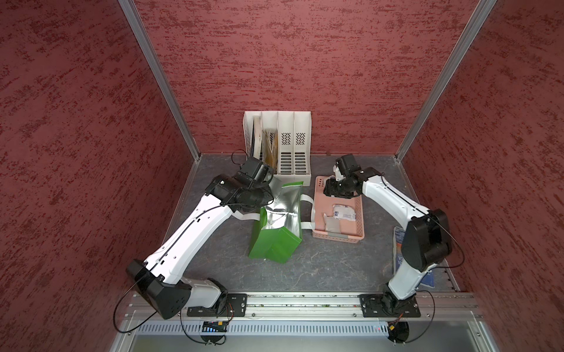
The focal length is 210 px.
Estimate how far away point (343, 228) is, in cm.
94.1
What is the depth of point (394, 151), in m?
1.25
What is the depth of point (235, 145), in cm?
122.5
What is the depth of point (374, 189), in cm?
59.9
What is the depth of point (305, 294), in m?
0.79
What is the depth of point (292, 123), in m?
1.07
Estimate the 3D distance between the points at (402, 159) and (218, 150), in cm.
108.3
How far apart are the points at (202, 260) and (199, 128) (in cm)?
66.5
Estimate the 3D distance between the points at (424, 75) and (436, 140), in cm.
29.3
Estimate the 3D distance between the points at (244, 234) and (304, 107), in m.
0.66
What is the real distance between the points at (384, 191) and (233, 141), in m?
0.87
